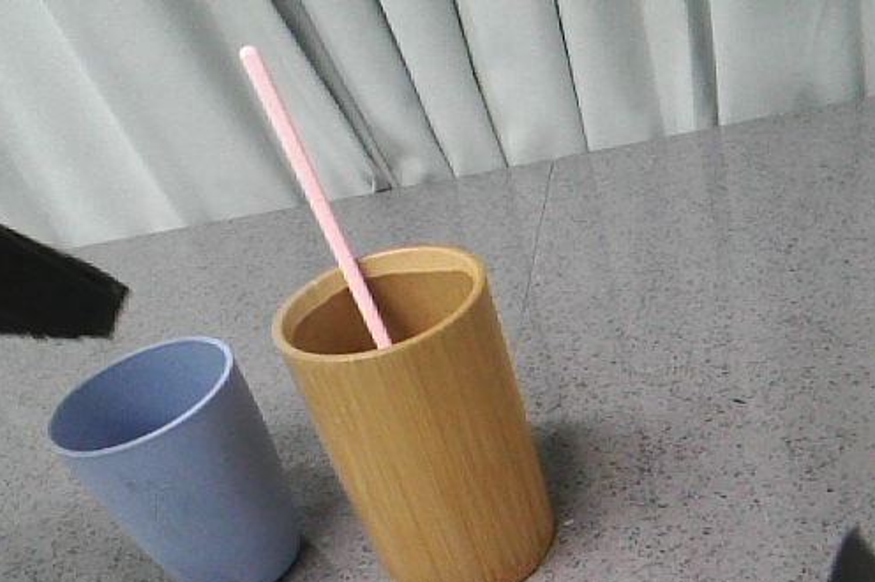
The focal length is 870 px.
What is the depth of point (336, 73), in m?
0.72
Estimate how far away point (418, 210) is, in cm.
72.1
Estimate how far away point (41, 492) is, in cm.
51.6
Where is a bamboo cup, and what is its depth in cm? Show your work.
Pixel: (418, 418)
Opposite edges: (333, 466), (517, 392)
Apparent span = √((517 - 333)² + (466 - 392)²) = 198 px
True span ≈ 7.6 cm
Distance = focal length · true span / apparent span = 870 · 7.6 / 198 = 33.4 cm
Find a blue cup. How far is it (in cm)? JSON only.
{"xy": [164, 436], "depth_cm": 33.4}
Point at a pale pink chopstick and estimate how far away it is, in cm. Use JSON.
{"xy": [251, 57], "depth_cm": 30.7}
